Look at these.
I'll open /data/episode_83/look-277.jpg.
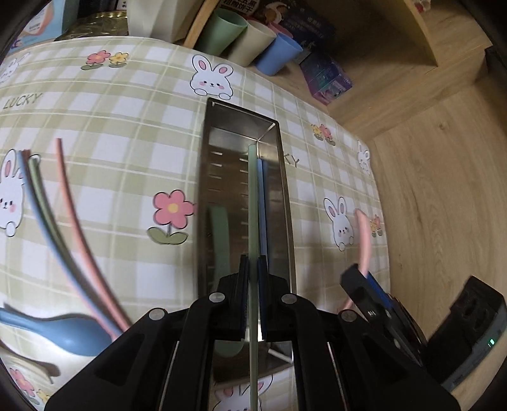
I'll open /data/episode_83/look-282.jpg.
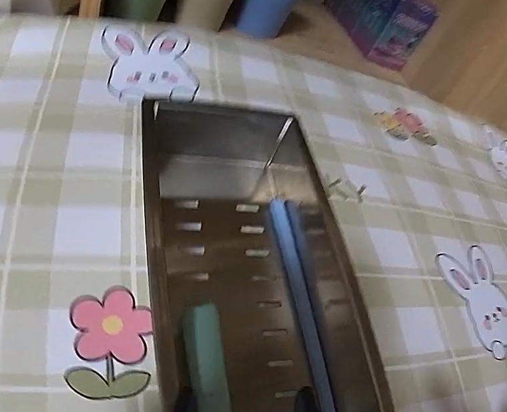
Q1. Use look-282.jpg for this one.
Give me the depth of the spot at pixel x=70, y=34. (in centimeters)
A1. About 29.7 cm.

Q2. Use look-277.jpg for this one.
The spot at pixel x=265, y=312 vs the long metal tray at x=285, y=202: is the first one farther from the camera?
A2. Nope.

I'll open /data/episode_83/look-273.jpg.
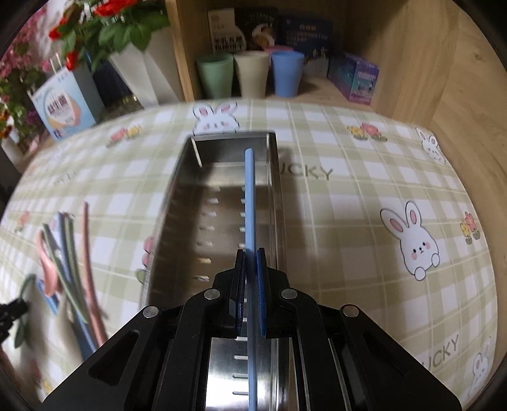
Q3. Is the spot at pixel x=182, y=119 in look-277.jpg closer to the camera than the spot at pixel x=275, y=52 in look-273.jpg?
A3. Yep.

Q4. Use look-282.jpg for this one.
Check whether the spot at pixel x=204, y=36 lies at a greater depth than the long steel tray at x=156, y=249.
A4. Yep.

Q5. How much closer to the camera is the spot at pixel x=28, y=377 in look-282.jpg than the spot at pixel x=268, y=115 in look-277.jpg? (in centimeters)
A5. 14.8 cm.

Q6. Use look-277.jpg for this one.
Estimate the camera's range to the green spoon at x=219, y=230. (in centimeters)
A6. About 17.7 cm.

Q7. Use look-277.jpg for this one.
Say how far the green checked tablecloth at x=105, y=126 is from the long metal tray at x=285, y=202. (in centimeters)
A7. About 21.5 cm.

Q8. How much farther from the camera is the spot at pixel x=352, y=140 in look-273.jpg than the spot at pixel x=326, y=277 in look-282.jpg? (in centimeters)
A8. 5.1 cm.

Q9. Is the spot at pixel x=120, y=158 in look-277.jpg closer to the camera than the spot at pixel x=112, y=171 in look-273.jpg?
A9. Yep.

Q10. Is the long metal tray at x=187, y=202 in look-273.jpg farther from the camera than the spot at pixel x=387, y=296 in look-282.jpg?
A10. Nope.

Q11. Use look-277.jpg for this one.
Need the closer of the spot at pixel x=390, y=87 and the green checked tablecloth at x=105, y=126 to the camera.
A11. The green checked tablecloth at x=105, y=126.

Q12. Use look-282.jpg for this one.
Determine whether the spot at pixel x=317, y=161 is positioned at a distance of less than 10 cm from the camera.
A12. Nope.

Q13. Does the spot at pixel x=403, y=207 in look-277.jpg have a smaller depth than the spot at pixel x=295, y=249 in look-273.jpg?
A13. Nope.

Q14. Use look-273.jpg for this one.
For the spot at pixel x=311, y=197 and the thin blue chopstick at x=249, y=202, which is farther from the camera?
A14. The spot at pixel x=311, y=197.

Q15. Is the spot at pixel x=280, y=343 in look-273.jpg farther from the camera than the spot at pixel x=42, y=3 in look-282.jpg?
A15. Nope.

